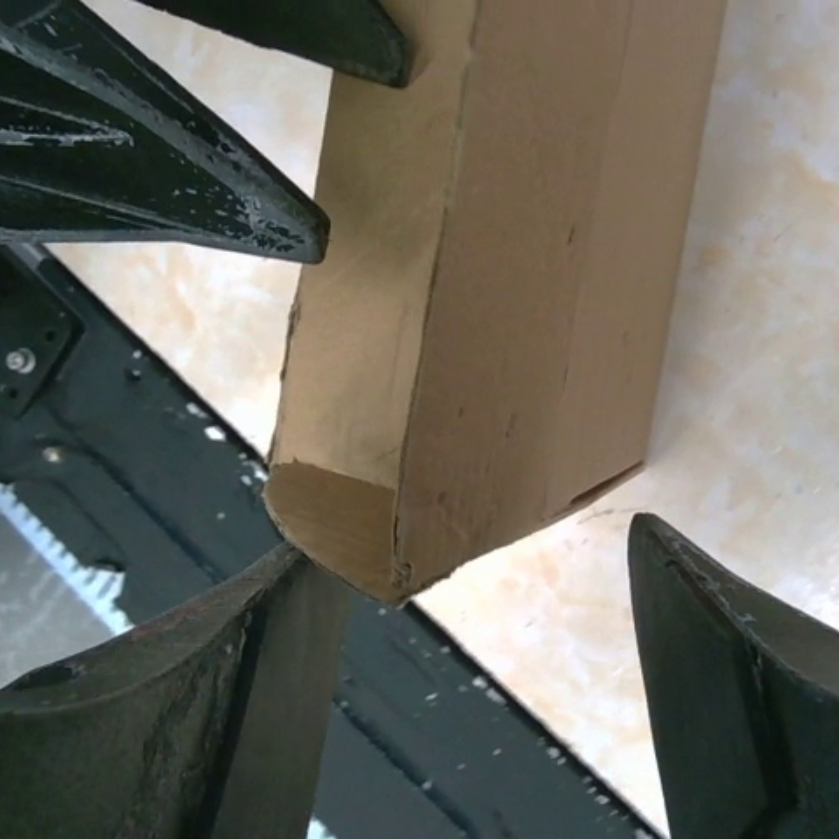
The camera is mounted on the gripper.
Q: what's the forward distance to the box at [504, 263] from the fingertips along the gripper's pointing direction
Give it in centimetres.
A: 1.8 cm.
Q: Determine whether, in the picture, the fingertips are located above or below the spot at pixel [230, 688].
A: Above.
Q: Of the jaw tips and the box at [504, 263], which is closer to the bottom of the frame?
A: The jaw tips.
